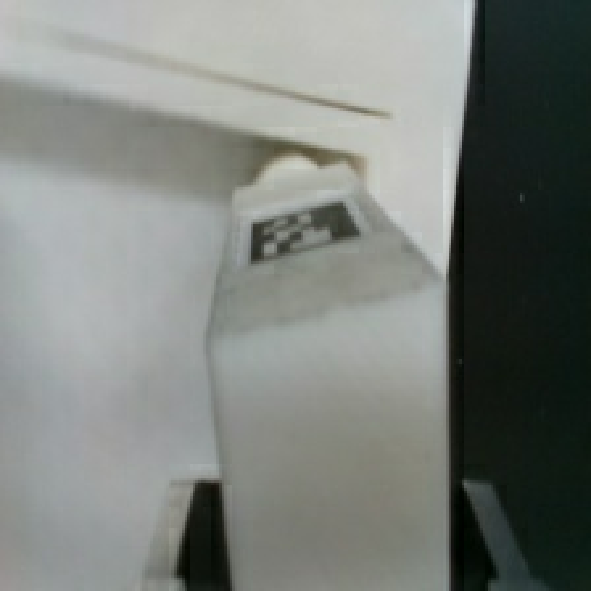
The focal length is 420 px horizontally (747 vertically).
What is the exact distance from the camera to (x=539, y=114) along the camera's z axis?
0.499 feet

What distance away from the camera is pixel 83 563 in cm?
15.8

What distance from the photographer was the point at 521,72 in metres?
0.149

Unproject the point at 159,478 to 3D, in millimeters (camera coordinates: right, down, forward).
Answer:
(-52, 40, 156)

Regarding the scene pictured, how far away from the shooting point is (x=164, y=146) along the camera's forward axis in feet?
0.462

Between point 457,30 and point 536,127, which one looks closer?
point 457,30

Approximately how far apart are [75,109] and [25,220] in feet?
0.091

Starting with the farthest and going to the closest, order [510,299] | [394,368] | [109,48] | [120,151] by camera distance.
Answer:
[510,299]
[120,151]
[109,48]
[394,368]

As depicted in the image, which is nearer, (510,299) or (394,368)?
(394,368)

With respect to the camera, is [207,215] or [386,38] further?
[207,215]

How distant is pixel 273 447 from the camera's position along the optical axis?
0.070 metres

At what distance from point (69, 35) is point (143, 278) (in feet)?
0.169

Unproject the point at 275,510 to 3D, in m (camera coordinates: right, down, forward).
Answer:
(-0.004, 0.021, 0.072)

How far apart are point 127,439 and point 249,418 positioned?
10.2 cm

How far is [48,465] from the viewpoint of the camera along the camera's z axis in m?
0.152

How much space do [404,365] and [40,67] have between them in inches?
4.07

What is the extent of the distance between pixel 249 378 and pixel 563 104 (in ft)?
0.465

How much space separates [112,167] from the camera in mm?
140

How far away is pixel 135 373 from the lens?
15.0cm

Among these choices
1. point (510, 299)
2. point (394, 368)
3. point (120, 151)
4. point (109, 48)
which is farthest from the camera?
point (510, 299)

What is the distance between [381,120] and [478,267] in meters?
0.064

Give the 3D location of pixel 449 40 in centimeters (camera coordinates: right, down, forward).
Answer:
(4.2, -3.9, 11.7)

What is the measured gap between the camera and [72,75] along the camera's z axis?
0.364 ft
